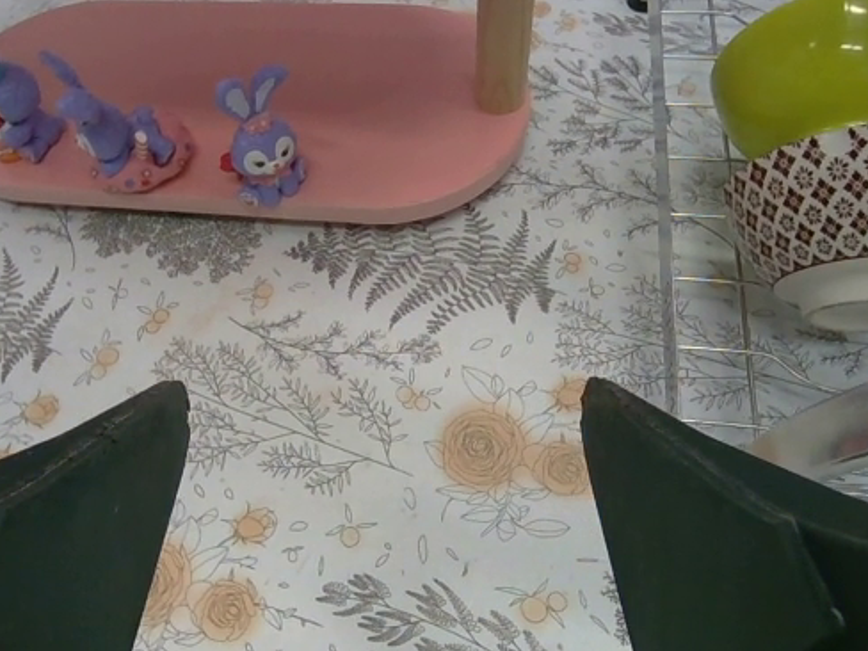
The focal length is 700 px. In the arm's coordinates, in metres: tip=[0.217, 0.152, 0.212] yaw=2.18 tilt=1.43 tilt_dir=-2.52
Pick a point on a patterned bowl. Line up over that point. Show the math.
Patterned bowl: at (845, 214)
Spot straight below the gripper: (429, 577)
Gap right in the picture ≈ 0.171 m
Gap up in the picture ≈ 0.110 m
Picture right, in the arm's axes = (cos(yaw), sin(yaw)) = (cos(2.18), sin(2.18)) = (-0.572, 0.820)
Picture up, in the arm's axes = (-sin(yaw), cos(yaw)) = (-0.820, -0.572)
Move = gap right × picture right + gap up × picture up = 0.171 × (-0.572, 0.820) + 0.110 × (-0.820, -0.572) = (-0.188, 0.077) m
Goal = tip + move = (0.217, 0.152) + (-0.188, 0.077) = (0.029, 0.229) m
Distance to move = √((-0.188)² + 0.077²) = 0.203 m
Already lined up (within 0.02 m)? 0.203 ≥ 0.02, so no
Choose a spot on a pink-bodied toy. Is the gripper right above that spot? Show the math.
Pink-bodied toy: at (269, 164)
Spot straight below the gripper: (429, 577)
Gap right in the picture ≈ -0.075 m
Gap up in the picture ≈ 0.194 m
Picture right, in the arm's axes = (cos(yaw), sin(yaw)) = (cos(2.18), sin(2.18)) = (-0.572, 0.820)
Picture up, in the arm's axes = (-sin(yaw), cos(yaw)) = (-0.820, -0.572)
Move = gap right × picture right + gap up × picture up = -0.075 × (-0.572, 0.820) + 0.194 × (-0.820, -0.572) = (-0.116, -0.172) m
Goal = tip + move = (0.217, 0.152) + (-0.116, -0.172) = (0.101, -0.020) m
Distance to move = √((-0.116)² + (-0.172)²) = 0.207 m
Lined up (within 0.02 m)? 0.207 ≥ 0.02, so no
